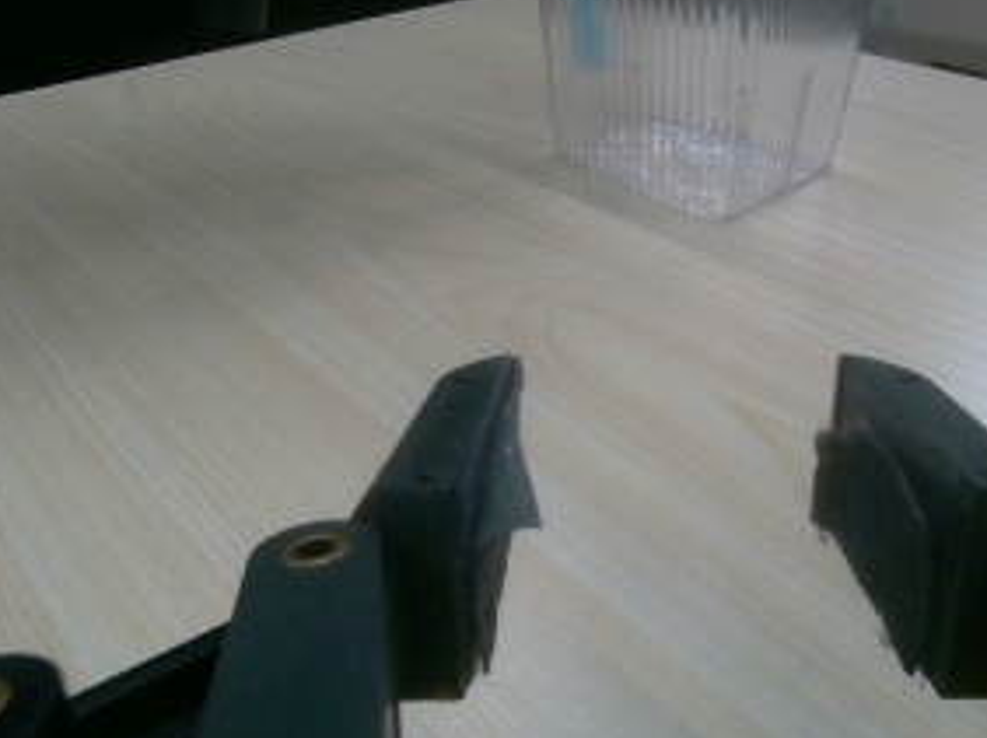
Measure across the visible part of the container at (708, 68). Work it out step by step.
Physical size: about 12.0 cm
Edges: (551, 80), (848, 80)
Size in pixels = 848 - 551 = 297 px
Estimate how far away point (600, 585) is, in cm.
16.1
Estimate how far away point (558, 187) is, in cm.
31.7
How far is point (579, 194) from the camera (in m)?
0.311
